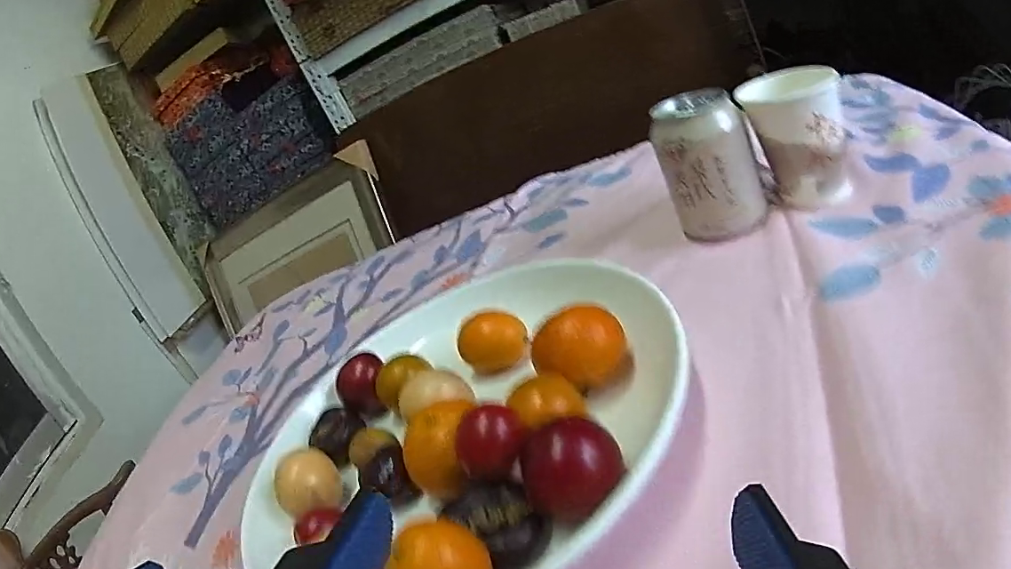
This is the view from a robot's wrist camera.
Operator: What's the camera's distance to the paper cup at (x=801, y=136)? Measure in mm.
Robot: 302 mm.
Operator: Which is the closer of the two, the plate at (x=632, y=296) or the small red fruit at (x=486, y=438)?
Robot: The small red fruit.
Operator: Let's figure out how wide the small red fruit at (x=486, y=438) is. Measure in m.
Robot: 0.026 m.
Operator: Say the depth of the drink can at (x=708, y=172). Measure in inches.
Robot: 12.7 in.
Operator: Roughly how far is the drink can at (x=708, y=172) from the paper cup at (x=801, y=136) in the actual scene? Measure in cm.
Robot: 6.6 cm.
